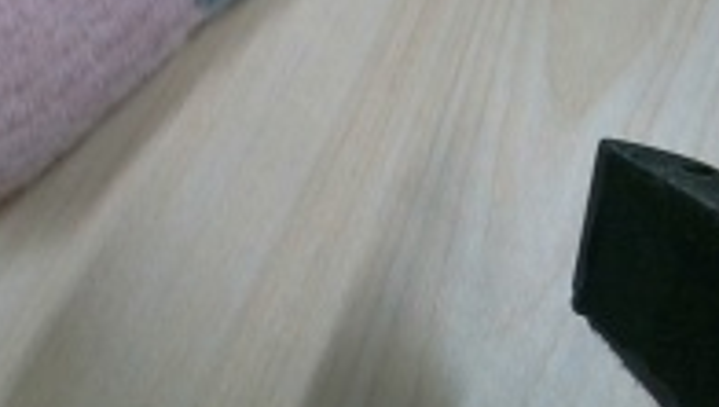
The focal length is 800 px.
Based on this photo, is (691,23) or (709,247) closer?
(709,247)

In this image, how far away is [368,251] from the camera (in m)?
0.14

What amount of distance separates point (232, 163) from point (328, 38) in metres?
0.03

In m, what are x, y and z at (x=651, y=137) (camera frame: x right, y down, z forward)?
(0.051, -0.012, 0.156)

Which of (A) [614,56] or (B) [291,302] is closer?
(B) [291,302]

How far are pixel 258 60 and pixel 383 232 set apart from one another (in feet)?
0.12

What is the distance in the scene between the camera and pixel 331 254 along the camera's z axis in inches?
5.24

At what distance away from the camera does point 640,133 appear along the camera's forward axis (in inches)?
6.13

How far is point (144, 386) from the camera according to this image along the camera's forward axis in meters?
0.12

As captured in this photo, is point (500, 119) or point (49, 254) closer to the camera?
point (49, 254)

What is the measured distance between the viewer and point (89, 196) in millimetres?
126

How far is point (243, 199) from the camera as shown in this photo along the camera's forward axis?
0.13 meters

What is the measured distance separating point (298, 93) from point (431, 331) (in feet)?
0.15

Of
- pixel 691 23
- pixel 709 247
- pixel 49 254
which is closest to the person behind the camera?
pixel 709 247

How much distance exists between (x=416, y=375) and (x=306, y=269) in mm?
23

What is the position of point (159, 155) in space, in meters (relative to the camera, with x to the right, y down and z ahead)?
(-0.034, -0.008, 0.132)

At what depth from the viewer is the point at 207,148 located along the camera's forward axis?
0.13 metres

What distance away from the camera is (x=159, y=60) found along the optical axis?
0.14 meters

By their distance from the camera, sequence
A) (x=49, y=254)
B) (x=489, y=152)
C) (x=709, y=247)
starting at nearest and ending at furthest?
(x=709, y=247) < (x=49, y=254) < (x=489, y=152)

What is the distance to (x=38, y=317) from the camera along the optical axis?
0.386 ft

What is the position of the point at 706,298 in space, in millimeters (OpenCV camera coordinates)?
(32, 9, 84)

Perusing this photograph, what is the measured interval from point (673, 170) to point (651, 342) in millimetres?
18
